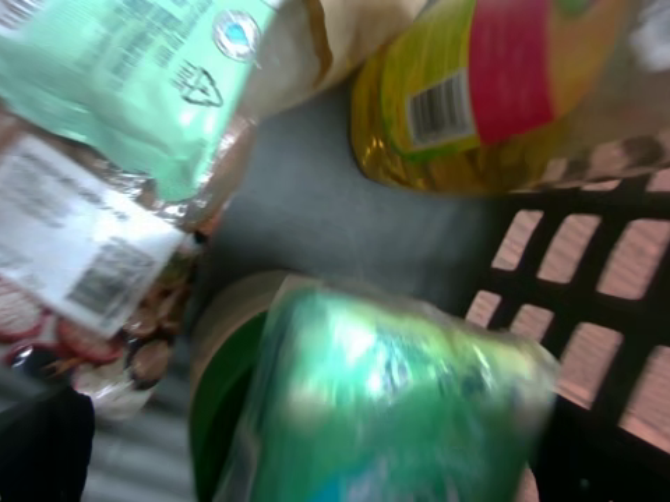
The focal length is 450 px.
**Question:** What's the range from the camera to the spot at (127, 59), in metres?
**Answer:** 0.104

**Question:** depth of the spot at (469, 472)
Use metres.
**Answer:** 0.077

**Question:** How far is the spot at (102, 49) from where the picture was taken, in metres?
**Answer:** 0.103

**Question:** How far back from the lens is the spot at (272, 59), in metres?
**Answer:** 0.139

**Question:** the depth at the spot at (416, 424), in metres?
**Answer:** 0.074

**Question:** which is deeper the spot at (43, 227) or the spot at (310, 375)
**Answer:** spot at (43, 227)

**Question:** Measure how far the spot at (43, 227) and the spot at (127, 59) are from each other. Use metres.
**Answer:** 0.050

